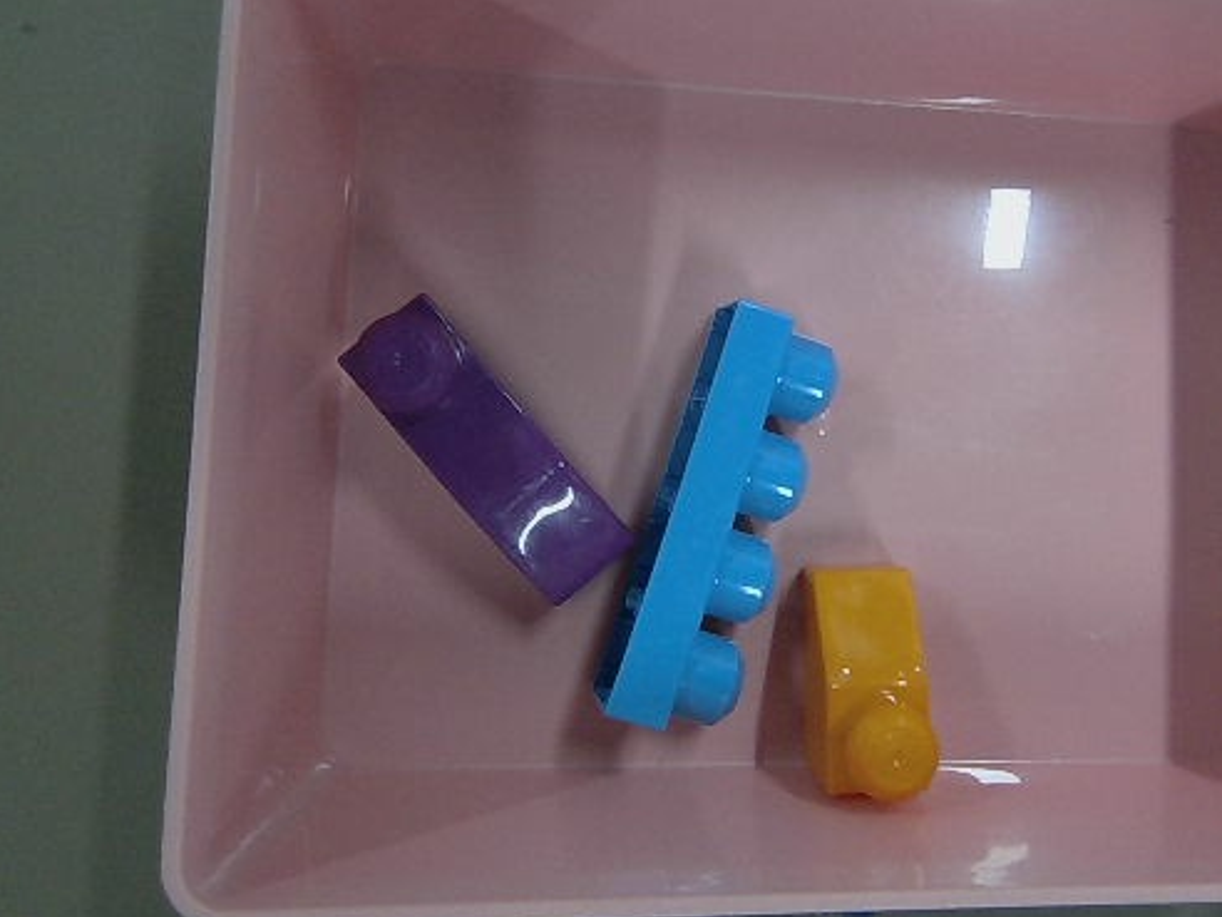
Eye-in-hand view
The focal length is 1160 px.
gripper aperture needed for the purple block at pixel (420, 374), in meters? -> 0.030 m or so.
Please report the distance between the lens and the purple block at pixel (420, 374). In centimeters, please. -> 31.1 cm, roughly.
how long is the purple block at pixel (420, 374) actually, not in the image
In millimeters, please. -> Best guess, 98 mm.
